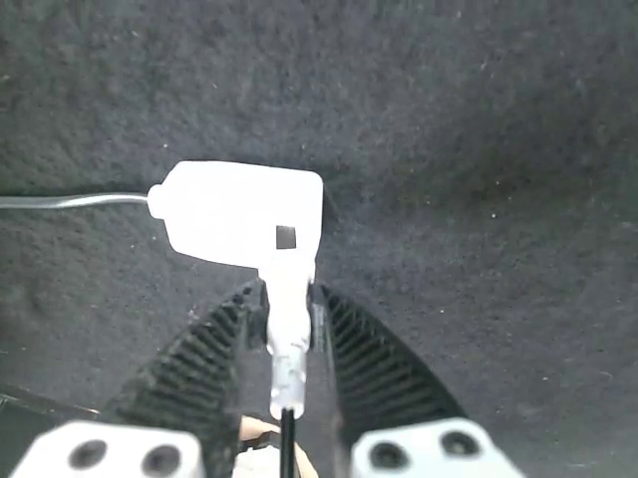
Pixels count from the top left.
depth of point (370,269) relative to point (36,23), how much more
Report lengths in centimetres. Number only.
4.4
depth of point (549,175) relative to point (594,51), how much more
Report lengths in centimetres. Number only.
2.3
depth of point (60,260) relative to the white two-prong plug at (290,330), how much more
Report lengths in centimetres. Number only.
6.8
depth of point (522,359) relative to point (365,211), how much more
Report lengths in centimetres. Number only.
3.9
